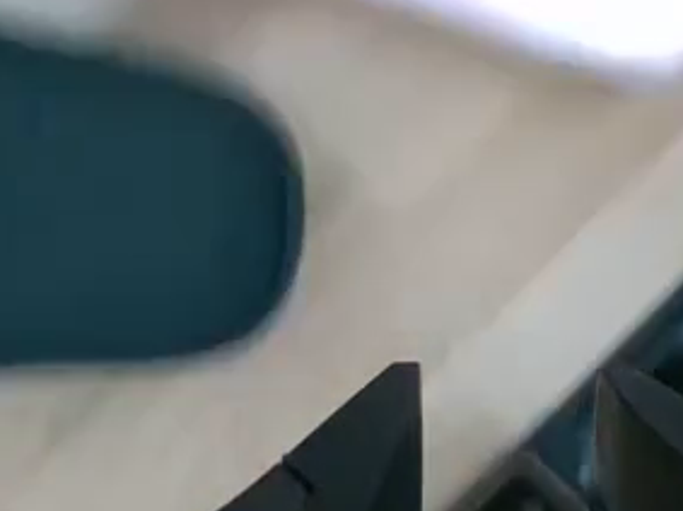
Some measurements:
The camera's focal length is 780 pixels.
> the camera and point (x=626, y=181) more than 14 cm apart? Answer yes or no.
yes
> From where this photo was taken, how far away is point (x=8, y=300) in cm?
18.9 cm
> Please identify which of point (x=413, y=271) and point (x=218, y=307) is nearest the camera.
point (x=218, y=307)
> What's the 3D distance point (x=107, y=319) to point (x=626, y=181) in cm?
17.7 cm
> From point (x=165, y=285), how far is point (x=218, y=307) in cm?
1.4 cm
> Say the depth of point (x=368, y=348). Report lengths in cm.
24.7 cm
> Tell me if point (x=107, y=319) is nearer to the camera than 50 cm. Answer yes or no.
yes
